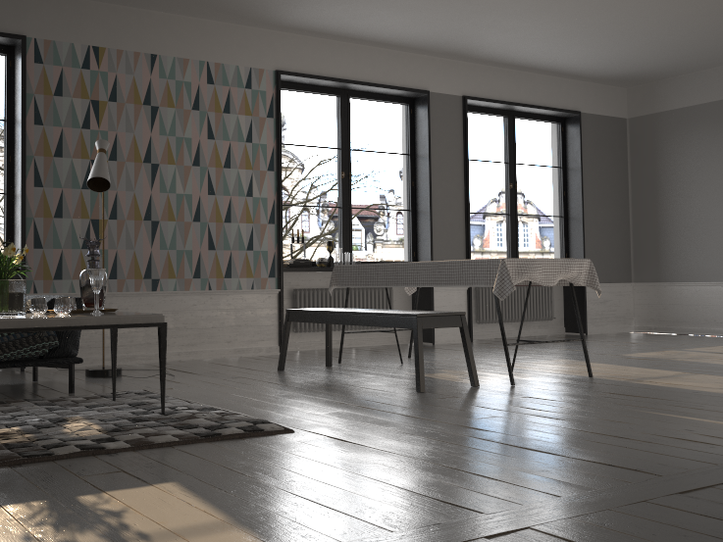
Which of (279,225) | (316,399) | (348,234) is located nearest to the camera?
(316,399)

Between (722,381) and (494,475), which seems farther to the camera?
(722,381)

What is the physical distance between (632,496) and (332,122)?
144ft

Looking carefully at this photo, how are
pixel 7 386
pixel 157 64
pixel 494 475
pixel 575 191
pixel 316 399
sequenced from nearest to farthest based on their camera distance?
pixel 494 475 < pixel 316 399 < pixel 7 386 < pixel 157 64 < pixel 575 191

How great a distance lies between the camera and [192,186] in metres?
7.46

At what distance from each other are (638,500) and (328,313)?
139 inches

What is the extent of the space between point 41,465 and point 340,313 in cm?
293

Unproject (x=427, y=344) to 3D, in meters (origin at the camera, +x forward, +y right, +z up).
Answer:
(8.99, 0.67, -0.75)

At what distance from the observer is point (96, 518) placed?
94.5 inches

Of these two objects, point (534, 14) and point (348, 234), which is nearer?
point (534, 14)

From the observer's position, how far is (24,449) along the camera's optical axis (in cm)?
331

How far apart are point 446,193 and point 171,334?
11.1 feet

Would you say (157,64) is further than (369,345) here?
No

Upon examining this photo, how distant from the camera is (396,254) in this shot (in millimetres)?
47859

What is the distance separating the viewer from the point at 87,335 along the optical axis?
6.90 metres

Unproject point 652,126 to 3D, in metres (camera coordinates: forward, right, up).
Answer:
(10.57, 3.48, 1.73)

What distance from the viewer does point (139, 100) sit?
283 inches

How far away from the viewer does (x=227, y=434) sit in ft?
12.0

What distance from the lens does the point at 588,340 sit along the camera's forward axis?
9.33m

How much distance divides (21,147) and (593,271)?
171 inches

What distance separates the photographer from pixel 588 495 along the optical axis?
2.67 meters

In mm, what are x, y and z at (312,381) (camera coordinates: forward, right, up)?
(5722, -324, -727)

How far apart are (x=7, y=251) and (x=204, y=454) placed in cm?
152
